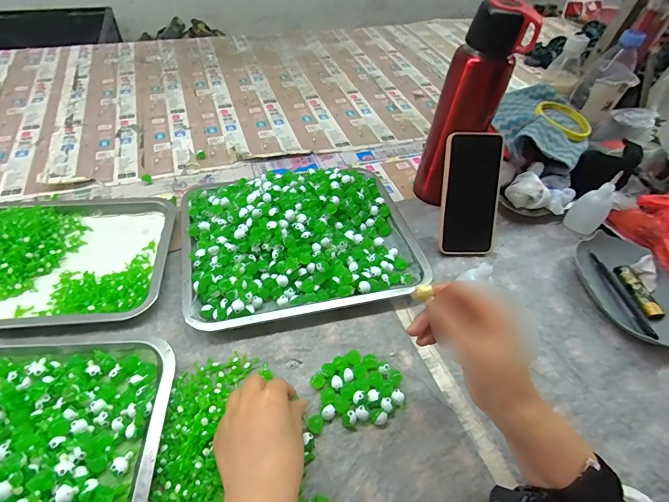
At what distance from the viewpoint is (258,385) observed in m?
0.314

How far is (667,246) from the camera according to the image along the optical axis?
488mm

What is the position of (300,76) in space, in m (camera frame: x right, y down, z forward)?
(-0.081, -0.408, 0.856)

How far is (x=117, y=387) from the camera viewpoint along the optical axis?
352 millimetres

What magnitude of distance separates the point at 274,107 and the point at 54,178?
423 mm

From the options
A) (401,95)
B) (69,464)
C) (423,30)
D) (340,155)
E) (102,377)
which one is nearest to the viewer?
(69,464)

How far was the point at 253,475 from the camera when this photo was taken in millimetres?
252

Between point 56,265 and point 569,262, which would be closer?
point 56,265

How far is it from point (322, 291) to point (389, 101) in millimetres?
544

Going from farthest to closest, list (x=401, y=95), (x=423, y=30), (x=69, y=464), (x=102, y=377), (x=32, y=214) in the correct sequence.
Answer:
(x=423, y=30), (x=401, y=95), (x=32, y=214), (x=102, y=377), (x=69, y=464)

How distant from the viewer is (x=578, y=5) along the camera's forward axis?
1.259m

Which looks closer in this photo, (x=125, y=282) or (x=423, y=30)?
(x=125, y=282)

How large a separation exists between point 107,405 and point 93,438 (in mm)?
32

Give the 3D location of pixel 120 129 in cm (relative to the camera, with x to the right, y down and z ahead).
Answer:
(-40.3, -22.9, 66.5)

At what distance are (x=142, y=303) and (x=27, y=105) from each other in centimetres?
57.8

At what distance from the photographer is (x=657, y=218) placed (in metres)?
0.510

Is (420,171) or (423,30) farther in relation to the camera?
(423,30)

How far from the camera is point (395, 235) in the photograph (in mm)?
524

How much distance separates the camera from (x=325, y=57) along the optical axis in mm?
940

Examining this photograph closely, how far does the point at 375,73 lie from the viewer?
0.901 metres

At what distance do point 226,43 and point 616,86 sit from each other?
2.799 feet

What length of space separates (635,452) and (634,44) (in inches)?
23.16

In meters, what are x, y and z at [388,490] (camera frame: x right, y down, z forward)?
(0.048, 0.215, 0.320)
